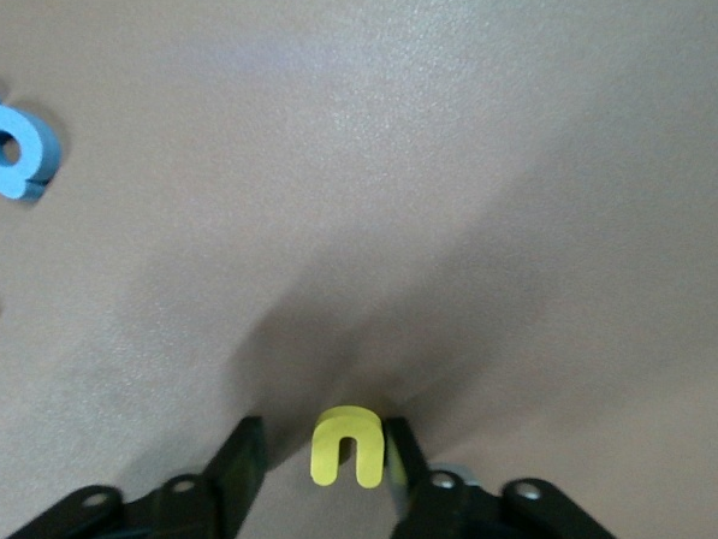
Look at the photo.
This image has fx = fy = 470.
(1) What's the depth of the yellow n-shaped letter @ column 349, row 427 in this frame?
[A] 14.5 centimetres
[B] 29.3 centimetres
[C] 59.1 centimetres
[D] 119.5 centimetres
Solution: [A] 14.5 centimetres
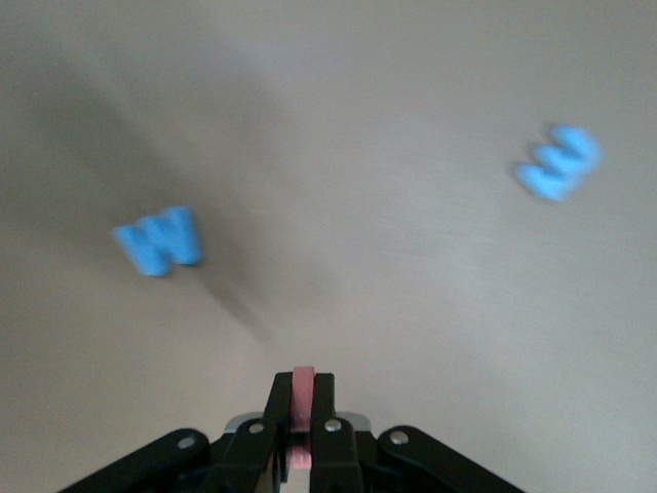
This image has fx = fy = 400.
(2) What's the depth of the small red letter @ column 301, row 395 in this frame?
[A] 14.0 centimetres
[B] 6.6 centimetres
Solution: [A] 14.0 centimetres
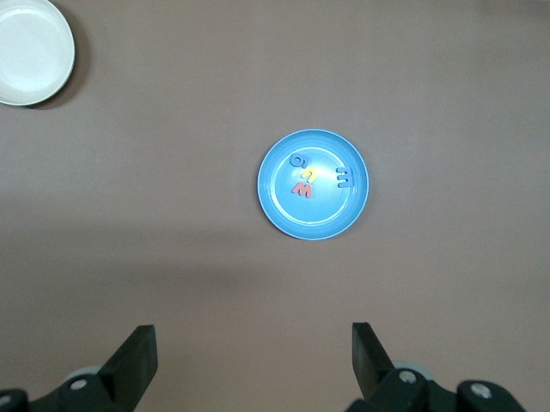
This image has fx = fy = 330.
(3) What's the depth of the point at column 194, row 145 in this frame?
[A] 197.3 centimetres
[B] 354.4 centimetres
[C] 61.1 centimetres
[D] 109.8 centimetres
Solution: [C] 61.1 centimetres
